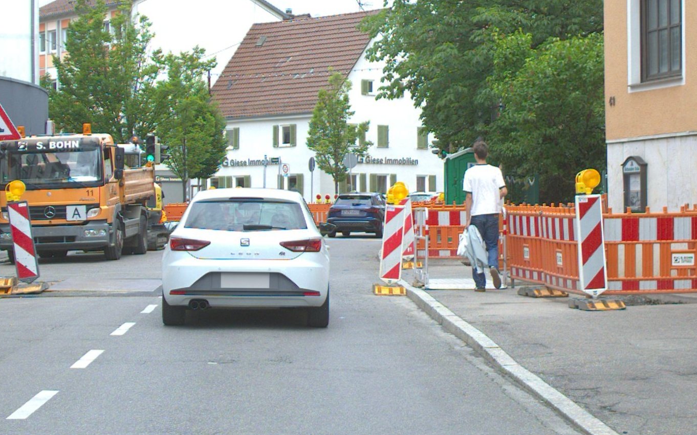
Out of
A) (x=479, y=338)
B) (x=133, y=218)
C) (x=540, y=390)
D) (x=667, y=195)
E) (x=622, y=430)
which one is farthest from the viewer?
(x=133, y=218)

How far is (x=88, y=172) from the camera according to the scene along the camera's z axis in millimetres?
35883

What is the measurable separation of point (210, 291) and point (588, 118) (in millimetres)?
15248

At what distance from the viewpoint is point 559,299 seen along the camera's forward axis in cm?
2135

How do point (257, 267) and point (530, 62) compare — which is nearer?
point (257, 267)

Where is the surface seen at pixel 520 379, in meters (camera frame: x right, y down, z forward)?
(1.35, 1.27, 13.88)

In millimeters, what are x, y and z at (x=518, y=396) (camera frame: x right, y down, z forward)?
(1230, 1290, 12744)

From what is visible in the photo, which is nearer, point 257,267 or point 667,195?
point 257,267

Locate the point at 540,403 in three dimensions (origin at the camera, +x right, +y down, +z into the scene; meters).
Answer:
(1.35, 1.30, 12.42)

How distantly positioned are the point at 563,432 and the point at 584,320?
23.3ft

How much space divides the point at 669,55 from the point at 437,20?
481 inches

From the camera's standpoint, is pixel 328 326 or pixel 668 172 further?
pixel 668 172

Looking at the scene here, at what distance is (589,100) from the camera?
3033 centimetres

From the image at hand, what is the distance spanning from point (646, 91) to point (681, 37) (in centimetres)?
84

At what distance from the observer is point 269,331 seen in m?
17.5

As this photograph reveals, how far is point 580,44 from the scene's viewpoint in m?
31.1

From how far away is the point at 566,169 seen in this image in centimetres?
3104

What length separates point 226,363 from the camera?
1466 centimetres

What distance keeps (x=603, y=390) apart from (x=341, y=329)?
5.31 meters

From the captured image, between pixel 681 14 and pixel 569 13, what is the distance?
43.9 feet

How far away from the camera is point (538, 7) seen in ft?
117

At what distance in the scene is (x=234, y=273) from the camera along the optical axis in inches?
673

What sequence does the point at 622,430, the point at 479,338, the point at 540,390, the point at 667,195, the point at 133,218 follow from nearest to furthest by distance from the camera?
the point at 622,430 → the point at 540,390 → the point at 479,338 → the point at 667,195 → the point at 133,218
